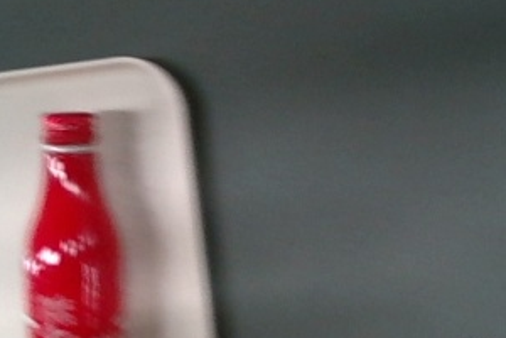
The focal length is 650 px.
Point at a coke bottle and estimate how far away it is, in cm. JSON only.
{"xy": [75, 249], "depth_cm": 34.4}
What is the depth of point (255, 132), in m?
0.359
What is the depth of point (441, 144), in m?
0.341
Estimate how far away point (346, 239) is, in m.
0.350
